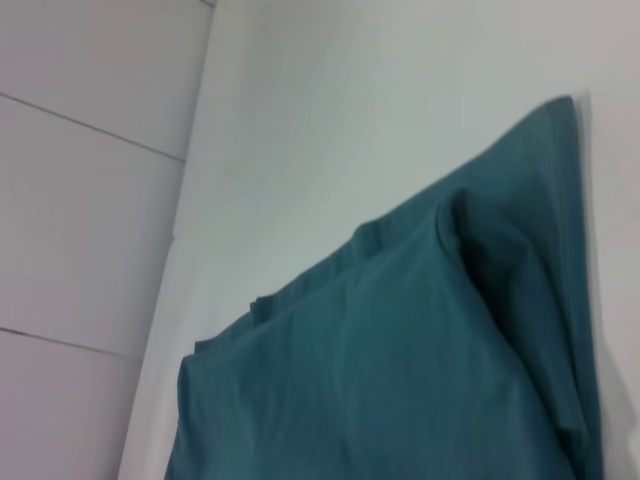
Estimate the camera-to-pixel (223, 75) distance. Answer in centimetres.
~108.7 cm
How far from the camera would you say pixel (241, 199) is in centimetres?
~76.1 cm
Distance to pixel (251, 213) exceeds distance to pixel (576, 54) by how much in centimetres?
~40.8 cm
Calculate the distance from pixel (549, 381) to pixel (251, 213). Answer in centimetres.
~49.8 cm
